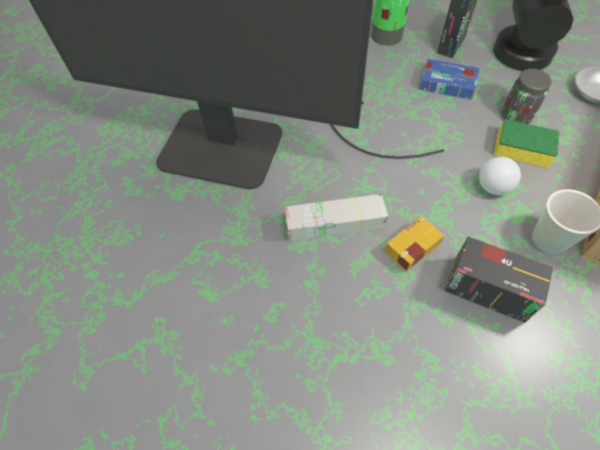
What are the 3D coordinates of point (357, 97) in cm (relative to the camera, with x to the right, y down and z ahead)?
(8.9, -19.7, 68.0)

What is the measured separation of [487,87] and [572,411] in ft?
2.143

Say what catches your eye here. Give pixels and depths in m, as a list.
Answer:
- jar (526, 96): 0.830 m
- ball (500, 175): 0.755 m
- box (449, 79): 0.934 m

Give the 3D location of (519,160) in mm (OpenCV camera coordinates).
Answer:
(417, -122, 841)

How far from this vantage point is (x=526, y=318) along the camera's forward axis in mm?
662

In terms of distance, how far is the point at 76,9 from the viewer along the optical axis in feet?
2.244

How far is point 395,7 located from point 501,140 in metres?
0.382

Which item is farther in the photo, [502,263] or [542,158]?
[542,158]

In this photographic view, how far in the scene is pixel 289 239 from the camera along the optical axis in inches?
29.97

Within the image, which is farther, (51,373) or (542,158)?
(542,158)

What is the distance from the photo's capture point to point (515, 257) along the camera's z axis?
2.150 ft

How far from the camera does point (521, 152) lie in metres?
0.823

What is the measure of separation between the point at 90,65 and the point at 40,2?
11.6cm

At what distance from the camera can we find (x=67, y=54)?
0.772m

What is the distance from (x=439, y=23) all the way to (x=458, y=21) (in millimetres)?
156

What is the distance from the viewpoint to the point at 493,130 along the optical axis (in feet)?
2.917

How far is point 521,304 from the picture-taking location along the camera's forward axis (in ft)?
2.096
